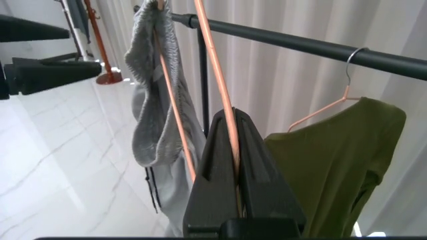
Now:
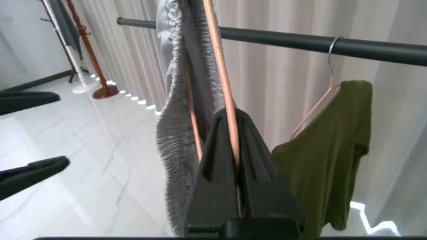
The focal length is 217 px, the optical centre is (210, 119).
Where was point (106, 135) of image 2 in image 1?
[107, 121]
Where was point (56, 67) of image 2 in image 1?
[62, 49]
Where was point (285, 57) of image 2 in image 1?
[297, 59]
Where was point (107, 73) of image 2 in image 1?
[113, 59]
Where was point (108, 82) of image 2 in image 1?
[113, 68]
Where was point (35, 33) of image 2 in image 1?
[43, 11]
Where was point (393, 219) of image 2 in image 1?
[386, 230]
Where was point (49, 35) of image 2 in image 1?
[57, 15]
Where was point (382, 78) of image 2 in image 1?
[392, 90]
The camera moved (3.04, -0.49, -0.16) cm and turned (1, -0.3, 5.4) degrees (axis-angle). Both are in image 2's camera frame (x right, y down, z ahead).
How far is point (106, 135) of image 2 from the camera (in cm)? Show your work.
Match in image 1: (107, 121)
Lens distortion: small
With the camera's turn undone = (107, 121) rotated by (-1, 0.3, -5.4) degrees = (109, 134)
Parallax in x = 109 - 106 = 3 px, too small to triangulate
Estimated depth ≈ 221.3 cm
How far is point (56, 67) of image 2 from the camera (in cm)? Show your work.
Match in image 1: (62, 49)
Lens distortion: small
With the camera's turn undone = (62, 49) rotated by (-1, 0.3, -5.4) degrees = (59, 67)
Parallax in x = 59 - 56 = 3 px, too small to triangulate
Estimated depth ≈ 356.1 cm
